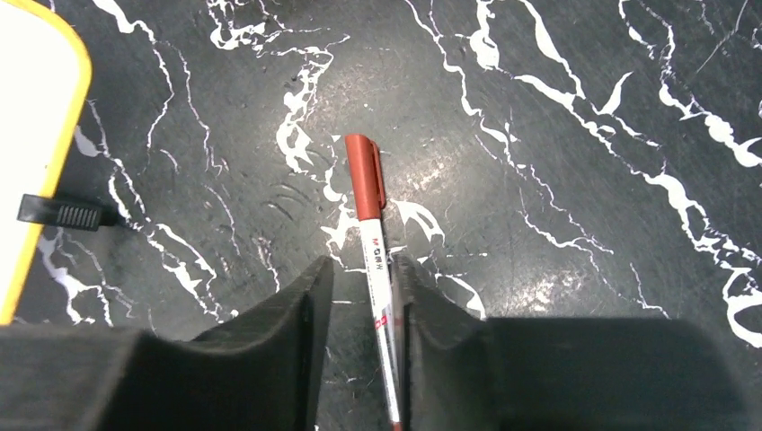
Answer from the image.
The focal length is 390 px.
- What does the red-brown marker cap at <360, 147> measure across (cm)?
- 1.4 centimeters.
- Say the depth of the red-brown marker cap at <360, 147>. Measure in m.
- 0.185 meters.
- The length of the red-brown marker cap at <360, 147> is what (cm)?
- 4.1 centimeters.
